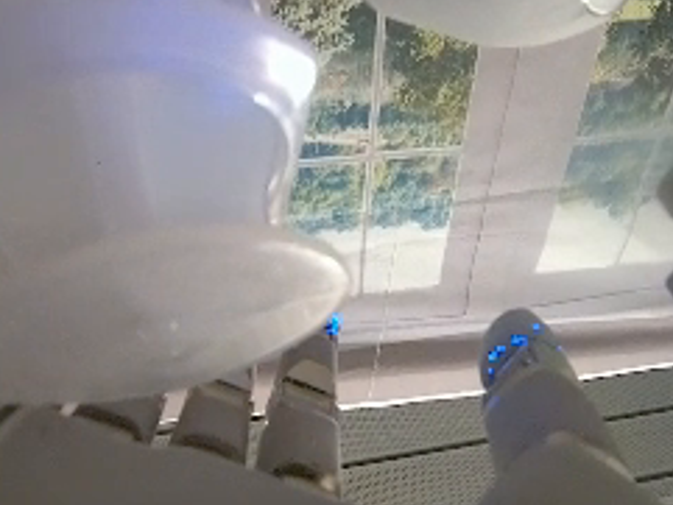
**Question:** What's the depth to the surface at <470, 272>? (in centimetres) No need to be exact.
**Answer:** Around 89 cm.

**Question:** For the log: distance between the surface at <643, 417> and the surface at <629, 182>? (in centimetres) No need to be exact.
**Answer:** Around 126 cm.

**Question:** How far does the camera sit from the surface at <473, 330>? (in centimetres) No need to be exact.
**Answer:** Around 95 cm.

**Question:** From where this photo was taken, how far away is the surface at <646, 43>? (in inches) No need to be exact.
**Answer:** Around 30 in.

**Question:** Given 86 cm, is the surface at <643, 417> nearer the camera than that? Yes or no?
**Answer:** No.

